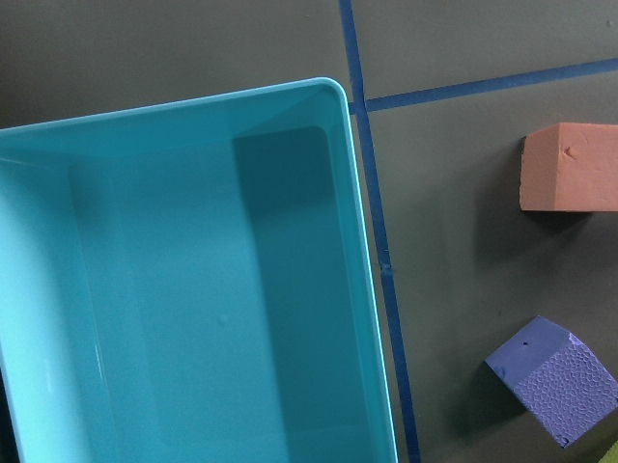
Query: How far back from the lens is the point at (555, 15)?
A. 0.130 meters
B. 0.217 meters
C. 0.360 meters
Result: C
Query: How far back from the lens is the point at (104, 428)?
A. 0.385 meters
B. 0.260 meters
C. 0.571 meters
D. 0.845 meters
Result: A
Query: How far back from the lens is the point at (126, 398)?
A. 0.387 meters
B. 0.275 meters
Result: A
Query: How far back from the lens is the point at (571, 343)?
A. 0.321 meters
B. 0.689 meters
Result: A
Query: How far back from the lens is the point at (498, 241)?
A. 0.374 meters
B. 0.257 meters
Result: A
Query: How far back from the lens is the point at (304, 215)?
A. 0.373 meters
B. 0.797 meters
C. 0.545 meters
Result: A
